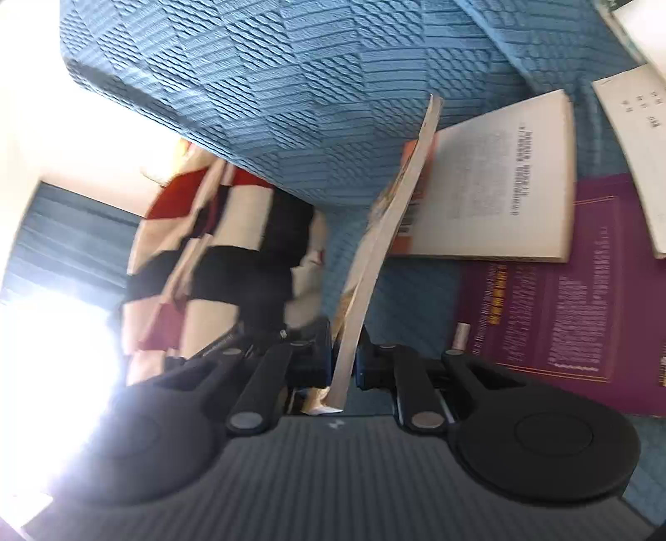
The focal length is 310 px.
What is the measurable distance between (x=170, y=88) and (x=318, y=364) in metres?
0.372

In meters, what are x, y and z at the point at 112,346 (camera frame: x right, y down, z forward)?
(-0.561, 0.212, 0.583)

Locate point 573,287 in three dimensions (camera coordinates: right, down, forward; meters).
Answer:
(0.150, 0.017, 0.155)

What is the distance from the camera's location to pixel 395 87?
0.267 m

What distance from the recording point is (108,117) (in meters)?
1.366

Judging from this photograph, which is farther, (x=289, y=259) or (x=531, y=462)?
(x=289, y=259)

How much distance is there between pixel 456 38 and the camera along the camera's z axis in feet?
0.643

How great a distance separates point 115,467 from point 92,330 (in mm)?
3405

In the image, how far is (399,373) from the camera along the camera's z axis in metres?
0.077

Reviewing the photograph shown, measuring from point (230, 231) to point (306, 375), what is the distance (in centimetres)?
38.6

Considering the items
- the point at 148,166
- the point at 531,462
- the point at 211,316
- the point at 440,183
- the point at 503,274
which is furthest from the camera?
the point at 148,166

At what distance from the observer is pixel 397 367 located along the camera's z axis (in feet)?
0.264

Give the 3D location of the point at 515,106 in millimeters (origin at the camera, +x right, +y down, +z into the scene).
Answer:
(156, -136, 214)

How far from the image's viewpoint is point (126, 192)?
2.244m

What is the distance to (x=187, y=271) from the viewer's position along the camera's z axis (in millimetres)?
428

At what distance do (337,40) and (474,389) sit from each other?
283 millimetres

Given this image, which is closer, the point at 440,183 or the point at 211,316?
the point at 440,183

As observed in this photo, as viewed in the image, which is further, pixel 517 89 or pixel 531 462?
pixel 517 89

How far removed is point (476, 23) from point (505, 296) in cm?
21.5

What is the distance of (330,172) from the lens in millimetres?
396

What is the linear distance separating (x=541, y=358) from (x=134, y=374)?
0.621 m

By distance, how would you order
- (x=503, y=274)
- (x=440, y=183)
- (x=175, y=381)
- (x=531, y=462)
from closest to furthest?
1. (x=531, y=462)
2. (x=175, y=381)
3. (x=503, y=274)
4. (x=440, y=183)

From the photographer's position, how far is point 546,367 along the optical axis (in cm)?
15.5
